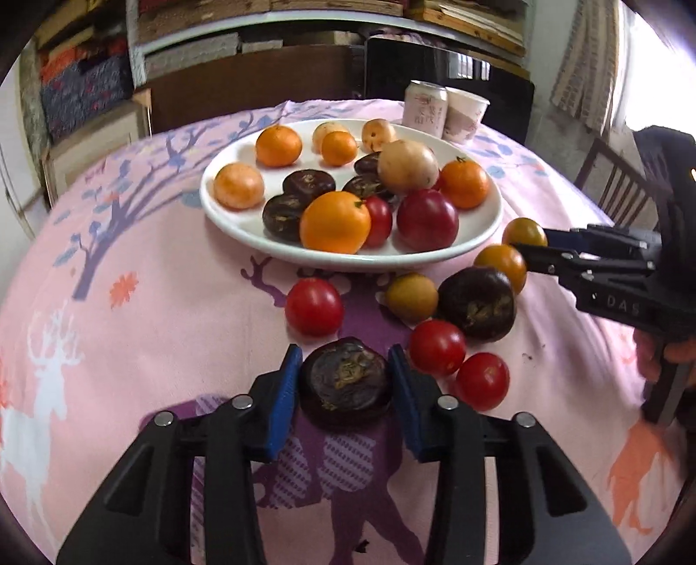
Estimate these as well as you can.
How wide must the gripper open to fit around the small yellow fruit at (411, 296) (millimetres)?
29
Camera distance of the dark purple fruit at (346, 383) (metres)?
0.105
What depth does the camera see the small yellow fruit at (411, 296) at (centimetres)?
13.5
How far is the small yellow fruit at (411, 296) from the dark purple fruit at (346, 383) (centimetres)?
5.7
